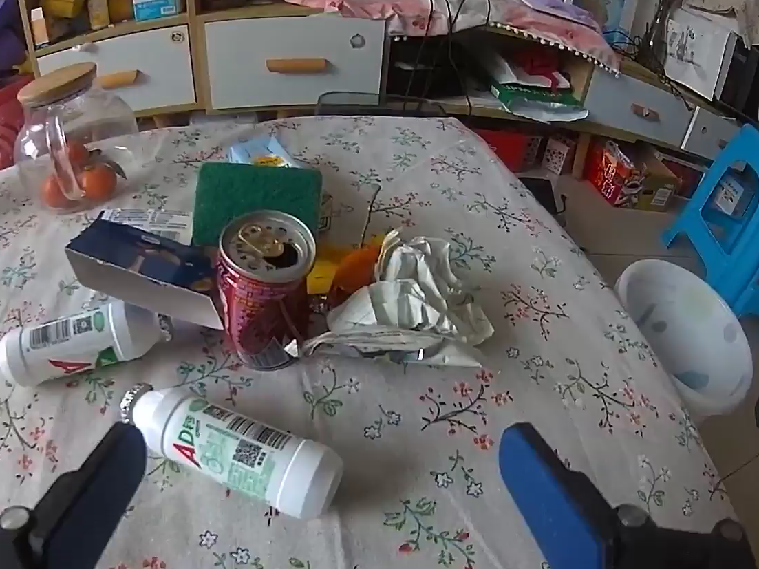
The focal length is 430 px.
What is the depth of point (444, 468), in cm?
20.9
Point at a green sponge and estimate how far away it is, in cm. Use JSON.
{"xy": [227, 191], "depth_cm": 27.4}
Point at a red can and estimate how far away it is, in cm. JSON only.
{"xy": [265, 250], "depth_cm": 20.7}
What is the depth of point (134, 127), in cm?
37.9
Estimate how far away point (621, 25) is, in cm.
85.4
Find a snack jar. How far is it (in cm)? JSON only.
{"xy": [67, 173], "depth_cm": 28.5}
